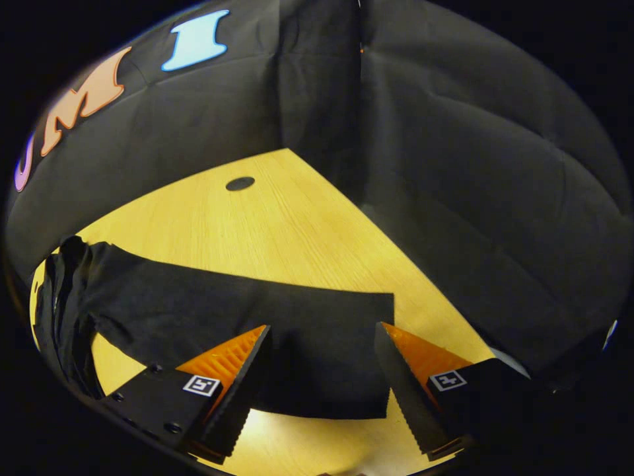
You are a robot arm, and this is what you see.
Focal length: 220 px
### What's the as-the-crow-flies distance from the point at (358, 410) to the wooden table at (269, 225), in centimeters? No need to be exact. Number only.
24

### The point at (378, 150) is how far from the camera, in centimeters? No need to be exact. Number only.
70

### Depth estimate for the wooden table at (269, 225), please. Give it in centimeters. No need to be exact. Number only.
27

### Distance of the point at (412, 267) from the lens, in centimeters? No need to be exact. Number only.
20

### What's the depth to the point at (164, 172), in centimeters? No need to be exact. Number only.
45

